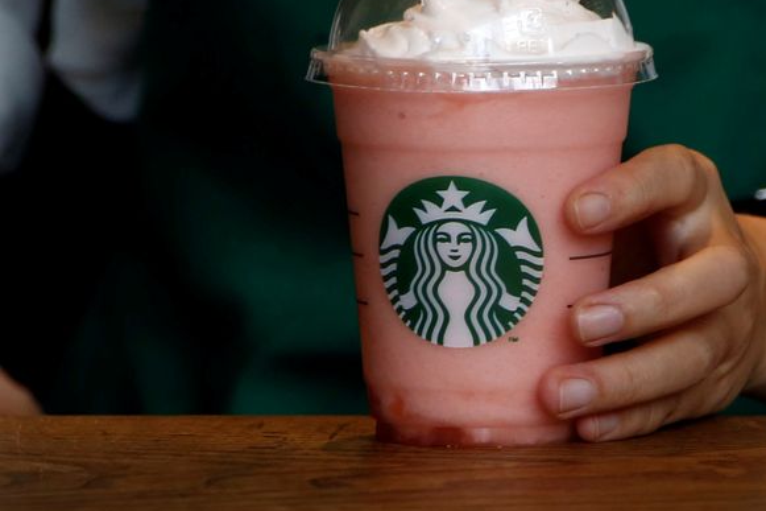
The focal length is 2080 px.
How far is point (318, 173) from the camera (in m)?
0.83
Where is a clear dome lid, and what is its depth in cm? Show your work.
Pixel: (481, 12)
Endpoints: (334, 17), (626, 15)
Span in the image = sqrt((626 - 334)^2 + (17 - 15)^2) = 292 px
Real span ≈ 8.7 cm
Distance from the camera = focal length * real span / span in the image = 2080 * 8.7 / 292 = 62.0 cm
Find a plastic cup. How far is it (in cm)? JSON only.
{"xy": [471, 196], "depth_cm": 59.4}
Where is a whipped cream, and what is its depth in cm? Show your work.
Pixel: (496, 15)
Endpoints: (359, 33), (615, 17)
Span in the image = sqrt((615 - 359)^2 + (33 - 17)^2) = 256 px
Real span ≈ 7.5 cm
Distance from the camera = focal length * real span / span in the image = 2080 * 7.5 / 256 = 60.9 cm
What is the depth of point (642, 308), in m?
0.61
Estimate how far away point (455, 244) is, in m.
0.59
